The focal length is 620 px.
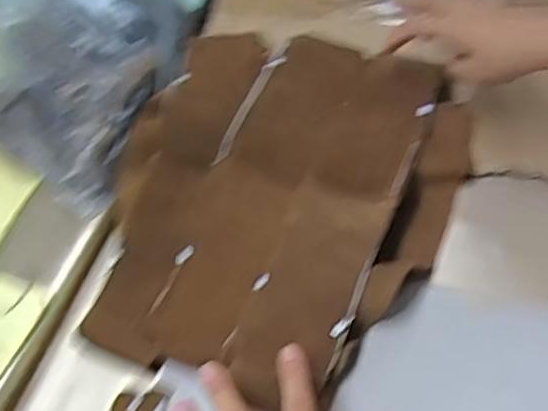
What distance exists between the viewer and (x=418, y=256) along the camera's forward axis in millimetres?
488

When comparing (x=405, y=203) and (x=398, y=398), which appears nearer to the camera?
(x=398, y=398)

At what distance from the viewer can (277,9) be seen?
2.190 feet

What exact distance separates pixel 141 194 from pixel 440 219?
25.8 cm

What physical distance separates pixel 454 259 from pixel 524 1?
295mm

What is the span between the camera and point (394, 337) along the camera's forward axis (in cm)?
46.4

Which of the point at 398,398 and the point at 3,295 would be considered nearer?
the point at 398,398

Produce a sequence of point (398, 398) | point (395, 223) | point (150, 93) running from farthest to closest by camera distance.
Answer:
point (150, 93) > point (395, 223) > point (398, 398)

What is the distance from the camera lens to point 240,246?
502mm

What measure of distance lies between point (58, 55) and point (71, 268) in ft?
0.670

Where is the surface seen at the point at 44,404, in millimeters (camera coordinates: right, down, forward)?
(-172, 150, 492)

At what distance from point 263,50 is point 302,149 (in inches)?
5.26

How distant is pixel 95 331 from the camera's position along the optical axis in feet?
1.637

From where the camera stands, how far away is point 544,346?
44.2cm

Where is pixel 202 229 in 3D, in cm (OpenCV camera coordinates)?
(-5.8, 1.9, 51.7)

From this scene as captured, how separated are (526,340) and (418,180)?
0.153 m

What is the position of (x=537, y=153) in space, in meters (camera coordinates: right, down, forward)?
(0.234, -0.046, 0.528)

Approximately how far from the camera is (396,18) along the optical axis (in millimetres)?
620

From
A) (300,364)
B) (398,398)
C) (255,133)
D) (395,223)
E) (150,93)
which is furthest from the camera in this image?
(150,93)

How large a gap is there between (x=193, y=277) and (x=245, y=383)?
4.01 inches

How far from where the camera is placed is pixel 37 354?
1.680 ft

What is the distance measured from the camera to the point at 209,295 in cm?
49.4

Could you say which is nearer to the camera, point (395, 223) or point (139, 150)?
point (395, 223)
